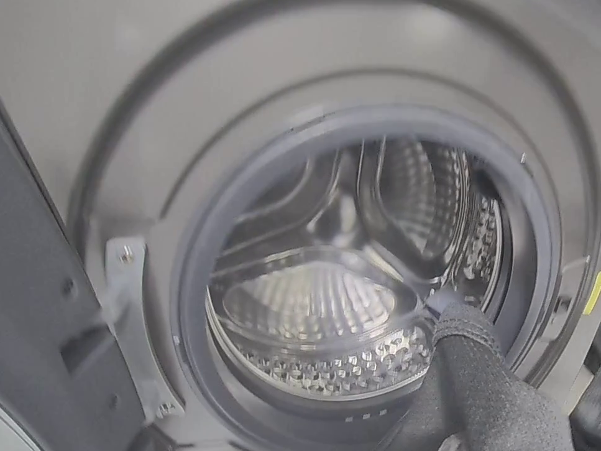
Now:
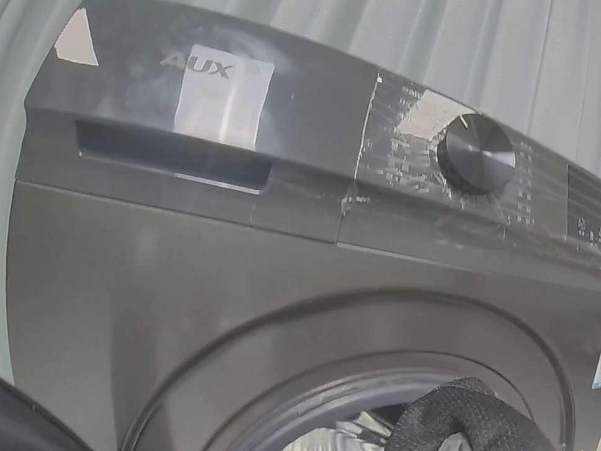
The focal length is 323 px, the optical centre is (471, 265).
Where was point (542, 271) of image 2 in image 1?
[579, 21]
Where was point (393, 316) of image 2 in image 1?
[412, 25]
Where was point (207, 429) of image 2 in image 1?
[176, 156]
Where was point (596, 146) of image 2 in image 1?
out of view
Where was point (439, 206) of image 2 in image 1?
out of view
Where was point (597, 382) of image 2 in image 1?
out of view
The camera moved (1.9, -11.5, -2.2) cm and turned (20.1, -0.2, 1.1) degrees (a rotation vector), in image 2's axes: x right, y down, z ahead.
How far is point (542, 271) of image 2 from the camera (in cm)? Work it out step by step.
Same point in image 1: (579, 21)
Lens distortion: too large to triangulate
Estimated depth: about 28.4 cm
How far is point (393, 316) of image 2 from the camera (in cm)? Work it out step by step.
Same point in image 1: (412, 25)
Lens distortion: too large to triangulate
Estimated depth: about 22.6 cm
